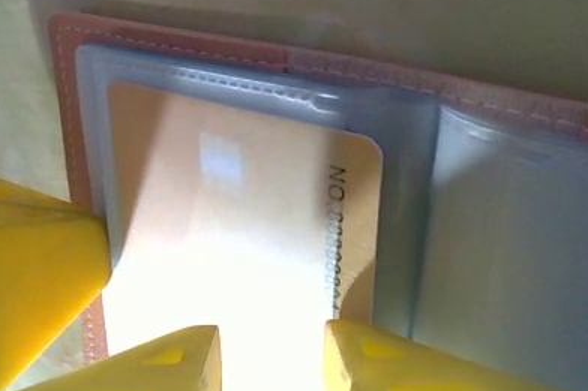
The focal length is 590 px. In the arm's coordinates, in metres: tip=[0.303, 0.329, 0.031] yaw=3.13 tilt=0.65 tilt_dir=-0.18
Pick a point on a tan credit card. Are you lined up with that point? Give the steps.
Tan credit card: pixel (249, 207)
Going straight down, the gripper lands at: (313, 312)
Error right in the image ≈ -0.012 m
Error up in the image ≈ 0.018 m
Image right, in the arm's axes = (cos(yaw), sin(yaw)) = (cos(3.13), sin(3.13)) = (-1.000, 0.012)
Image up, in the arm's axes = (-sin(yaw), cos(yaw)) = (-0.012, -1.000)
Move = error right × image right + error up × image up = -0.012 × (-1.000, 0.012) + 0.018 × (-0.012, -1.000) = (0.012, -0.018) m
Target = tip + move = (0.303, 0.329) + (0.012, -0.018) = (0.315, 0.311) m
Distance to move = √(0.012² + (-0.018)²) = 0.022 m
Lined up (within 0.02 m)? 0.022 ≥ 0.02, so no
